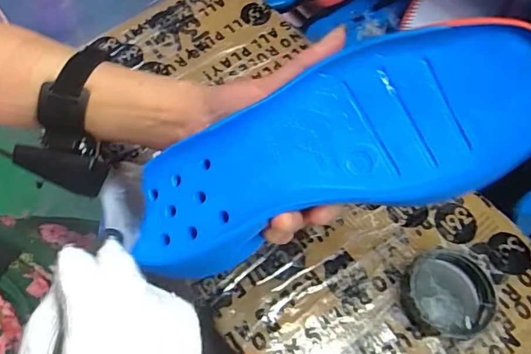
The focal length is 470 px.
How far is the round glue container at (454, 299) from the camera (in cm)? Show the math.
Edge pixels: (400, 297), (496, 297)
Physical span ≈ 7.2 cm
Span in pixels = 496 - 400 = 96 px
Depth = focal length × physical span / span in pixels = 470 × 7.2 / 96 = 35.2 cm
